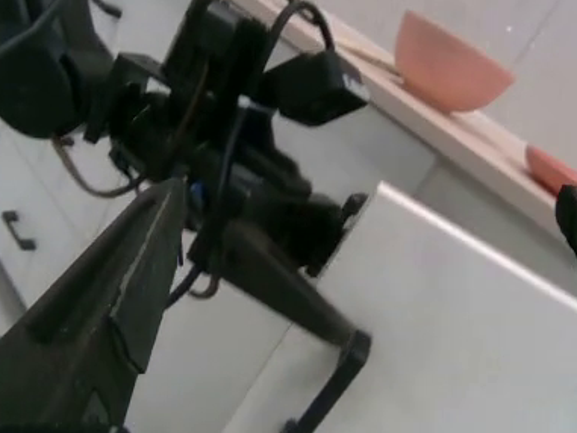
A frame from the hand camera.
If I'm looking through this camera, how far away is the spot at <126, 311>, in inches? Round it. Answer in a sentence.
The spot at <126, 311> has a depth from the camera of 4 in.

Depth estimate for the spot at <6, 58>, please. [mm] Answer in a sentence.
The z-distance from the camera to the spot at <6, 58> is 299 mm.

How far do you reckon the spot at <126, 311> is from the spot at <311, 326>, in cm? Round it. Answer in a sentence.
The actual distance between the spot at <126, 311> and the spot at <311, 326> is close to 13 cm.

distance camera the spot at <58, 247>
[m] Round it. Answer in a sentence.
From the lens, the spot at <58, 247> is about 0.90 m away.

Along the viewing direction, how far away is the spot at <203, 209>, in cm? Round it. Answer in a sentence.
The estimated depth of the spot at <203, 209> from the camera is 27 cm.

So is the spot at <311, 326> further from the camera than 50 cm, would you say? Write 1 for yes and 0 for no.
0

